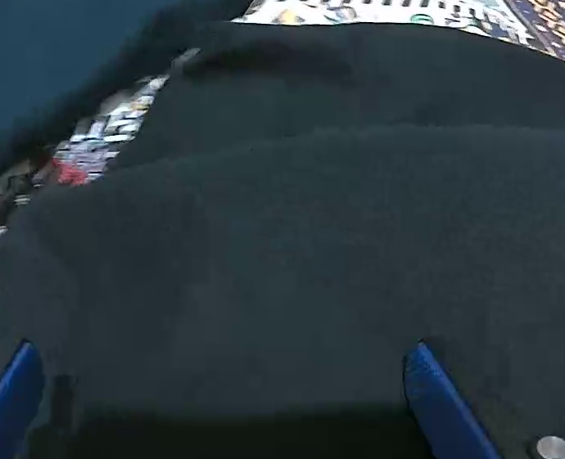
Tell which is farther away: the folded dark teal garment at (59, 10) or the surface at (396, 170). I think the folded dark teal garment at (59, 10).
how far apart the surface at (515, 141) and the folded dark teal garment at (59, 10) Straight line: 25.7 cm.
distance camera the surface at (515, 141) 15.4 cm from the camera.
